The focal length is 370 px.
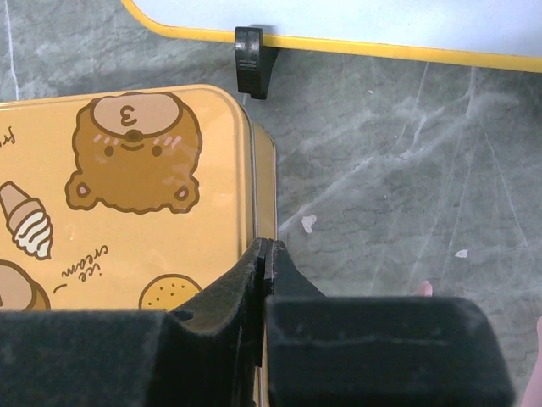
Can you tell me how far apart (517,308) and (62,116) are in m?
0.22

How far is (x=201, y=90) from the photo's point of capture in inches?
5.89

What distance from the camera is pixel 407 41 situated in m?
0.16

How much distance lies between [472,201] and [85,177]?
178 mm

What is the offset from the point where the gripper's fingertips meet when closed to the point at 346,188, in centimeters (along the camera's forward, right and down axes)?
(4.2, 4.1, -2.6)

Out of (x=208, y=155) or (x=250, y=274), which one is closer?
(x=250, y=274)

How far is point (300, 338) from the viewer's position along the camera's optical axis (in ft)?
0.11

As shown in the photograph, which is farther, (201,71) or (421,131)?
(201,71)

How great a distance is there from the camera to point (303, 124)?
0.657 ft

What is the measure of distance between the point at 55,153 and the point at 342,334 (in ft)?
0.55

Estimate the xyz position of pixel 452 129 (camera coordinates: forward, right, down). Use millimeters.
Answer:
(178, 90, -37)

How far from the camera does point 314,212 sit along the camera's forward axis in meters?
0.20

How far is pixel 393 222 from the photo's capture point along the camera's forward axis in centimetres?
18.4

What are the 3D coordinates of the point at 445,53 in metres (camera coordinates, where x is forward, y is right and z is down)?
(0.157, 0.076, -0.065)

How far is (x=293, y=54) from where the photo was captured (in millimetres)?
204

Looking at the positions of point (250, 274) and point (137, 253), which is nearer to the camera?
point (250, 274)

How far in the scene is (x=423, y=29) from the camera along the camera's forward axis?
0.15 metres

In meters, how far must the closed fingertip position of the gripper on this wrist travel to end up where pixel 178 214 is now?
0.04

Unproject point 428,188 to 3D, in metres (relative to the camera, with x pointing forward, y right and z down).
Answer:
(0.180, 0.078, -0.007)

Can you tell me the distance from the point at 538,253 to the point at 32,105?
0.785 feet

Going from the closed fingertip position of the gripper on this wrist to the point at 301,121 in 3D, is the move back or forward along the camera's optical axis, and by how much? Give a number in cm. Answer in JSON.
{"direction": "forward", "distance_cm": 5.1}

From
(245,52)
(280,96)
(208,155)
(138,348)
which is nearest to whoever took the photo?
(138,348)

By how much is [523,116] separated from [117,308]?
0.20 metres

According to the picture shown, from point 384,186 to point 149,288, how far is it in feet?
0.40

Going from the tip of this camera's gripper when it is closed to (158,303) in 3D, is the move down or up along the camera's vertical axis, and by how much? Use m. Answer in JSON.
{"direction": "down", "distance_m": 0.023}

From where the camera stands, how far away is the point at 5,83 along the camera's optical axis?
0.26 metres

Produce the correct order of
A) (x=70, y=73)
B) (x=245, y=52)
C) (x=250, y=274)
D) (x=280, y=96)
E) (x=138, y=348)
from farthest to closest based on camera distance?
(x=70, y=73) > (x=280, y=96) > (x=245, y=52) > (x=250, y=274) > (x=138, y=348)
